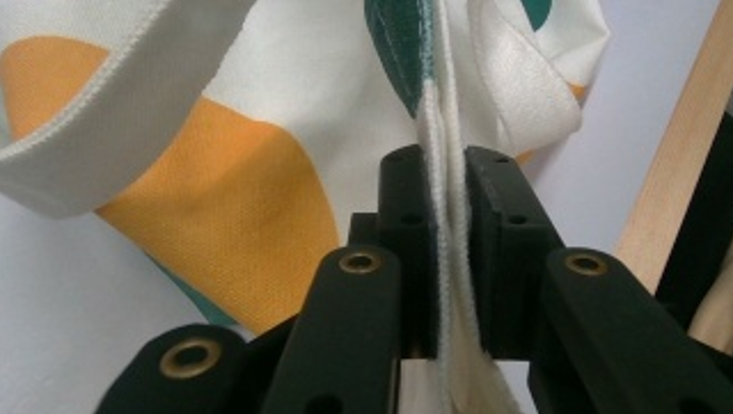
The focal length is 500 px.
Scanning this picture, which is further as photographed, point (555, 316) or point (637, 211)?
point (637, 211)

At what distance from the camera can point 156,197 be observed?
13.1 cm

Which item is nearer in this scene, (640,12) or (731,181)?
(640,12)

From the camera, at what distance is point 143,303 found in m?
0.194

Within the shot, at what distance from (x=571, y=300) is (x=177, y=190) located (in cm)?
10.4

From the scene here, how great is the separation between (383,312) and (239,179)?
0.280 feet

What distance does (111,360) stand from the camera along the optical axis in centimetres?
18.7

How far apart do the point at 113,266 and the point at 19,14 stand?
0.322ft

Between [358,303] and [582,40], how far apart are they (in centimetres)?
20.9

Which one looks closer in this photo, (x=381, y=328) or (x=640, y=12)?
(x=381, y=328)

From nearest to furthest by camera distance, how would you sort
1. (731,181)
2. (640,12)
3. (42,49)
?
(42,49), (640,12), (731,181)

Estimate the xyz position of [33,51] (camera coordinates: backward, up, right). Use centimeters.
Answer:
(-12.5, 3.7, -7.9)

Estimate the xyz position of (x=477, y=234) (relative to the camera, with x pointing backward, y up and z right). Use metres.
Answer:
(-0.091, -0.005, 0.021)

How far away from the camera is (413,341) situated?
8.6 cm

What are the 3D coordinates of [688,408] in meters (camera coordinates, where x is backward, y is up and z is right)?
(-0.050, -0.022, 0.034)

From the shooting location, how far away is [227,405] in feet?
0.186

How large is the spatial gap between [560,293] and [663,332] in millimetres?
14

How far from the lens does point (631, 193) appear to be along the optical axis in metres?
0.222

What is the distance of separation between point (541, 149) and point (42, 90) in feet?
0.613

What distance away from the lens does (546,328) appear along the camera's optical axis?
76 millimetres

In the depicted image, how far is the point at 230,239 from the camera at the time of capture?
0.137 meters

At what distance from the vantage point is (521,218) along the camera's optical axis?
0.084 meters

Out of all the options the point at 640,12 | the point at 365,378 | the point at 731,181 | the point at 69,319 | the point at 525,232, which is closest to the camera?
the point at 365,378
